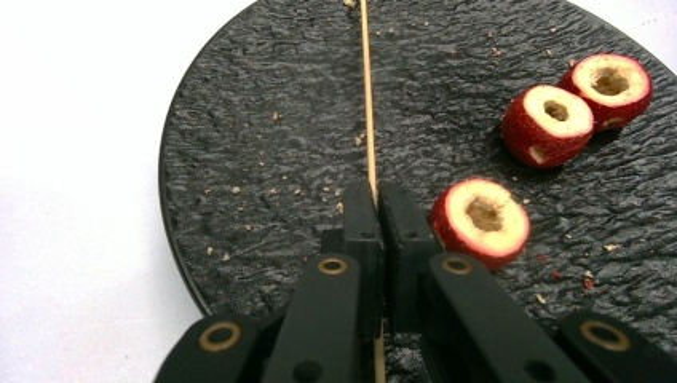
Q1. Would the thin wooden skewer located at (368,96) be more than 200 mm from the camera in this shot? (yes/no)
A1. no

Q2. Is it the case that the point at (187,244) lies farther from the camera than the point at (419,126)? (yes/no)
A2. no

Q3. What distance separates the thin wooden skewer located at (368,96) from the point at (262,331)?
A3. approx. 106 mm

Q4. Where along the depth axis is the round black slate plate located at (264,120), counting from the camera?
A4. approx. 133 mm

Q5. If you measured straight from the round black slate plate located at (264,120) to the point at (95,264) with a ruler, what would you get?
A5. approx. 78 mm

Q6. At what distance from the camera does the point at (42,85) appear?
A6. approx. 155 mm

